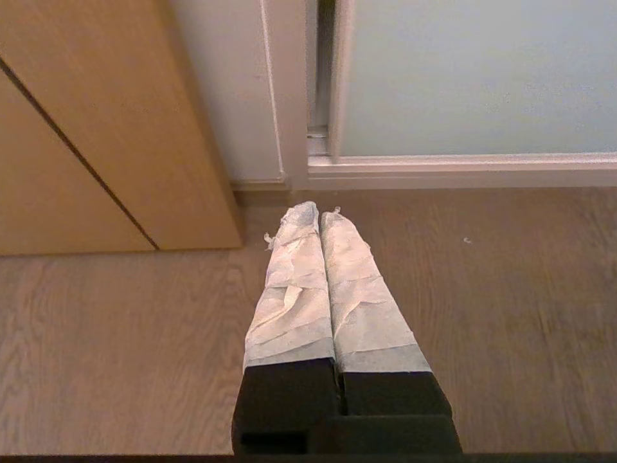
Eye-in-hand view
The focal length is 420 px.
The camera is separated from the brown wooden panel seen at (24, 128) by 0.444 metres.
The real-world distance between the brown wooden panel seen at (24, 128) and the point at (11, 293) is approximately 0.462 metres.
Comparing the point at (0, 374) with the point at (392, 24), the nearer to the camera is the point at (392, 24).
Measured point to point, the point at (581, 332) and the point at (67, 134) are 0.813 metres apart.
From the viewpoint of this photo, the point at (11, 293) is 0.753 metres away.
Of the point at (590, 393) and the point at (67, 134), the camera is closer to the point at (67, 134).
